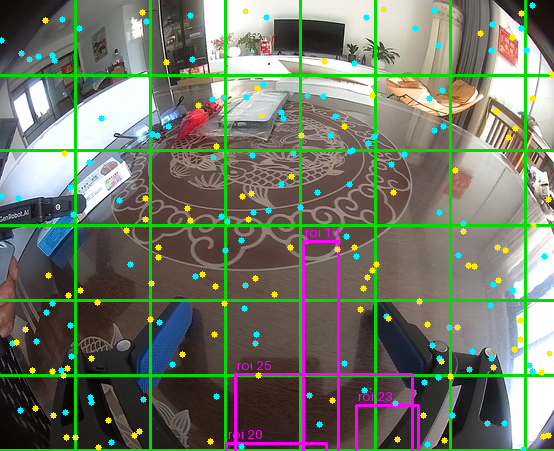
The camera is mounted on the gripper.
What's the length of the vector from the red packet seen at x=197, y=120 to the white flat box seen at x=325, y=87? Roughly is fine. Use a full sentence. The distance separating the red packet seen at x=197, y=120 and the white flat box seen at x=325, y=87 is roughly 268mm.
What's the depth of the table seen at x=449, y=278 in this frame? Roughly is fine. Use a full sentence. From where the picture was taken, the table seen at x=449, y=278 is about 124mm away.
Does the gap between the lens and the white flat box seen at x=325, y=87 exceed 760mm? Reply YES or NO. NO
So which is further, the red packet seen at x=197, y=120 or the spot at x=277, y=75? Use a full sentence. Seen from the camera, of the red packet seen at x=197, y=120 and the spot at x=277, y=75 the further one is the spot at x=277, y=75.
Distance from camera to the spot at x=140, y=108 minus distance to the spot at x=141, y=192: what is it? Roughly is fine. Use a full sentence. The camera's distance to the spot at x=140, y=108 is greater than its distance to the spot at x=141, y=192 by 128mm.
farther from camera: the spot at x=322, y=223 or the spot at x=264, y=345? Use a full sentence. Between the spot at x=322, y=223 and the spot at x=264, y=345, the object deeper in the scene is the spot at x=322, y=223.
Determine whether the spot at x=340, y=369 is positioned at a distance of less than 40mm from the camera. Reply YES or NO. NO
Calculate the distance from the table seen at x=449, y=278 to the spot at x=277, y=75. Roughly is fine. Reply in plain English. Straight-line distance, the table seen at x=449, y=278 to the spot at x=277, y=75: 2984mm.
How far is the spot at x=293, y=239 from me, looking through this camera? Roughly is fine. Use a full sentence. From the viewpoint of this photo, the spot at x=293, y=239 is 145mm away.
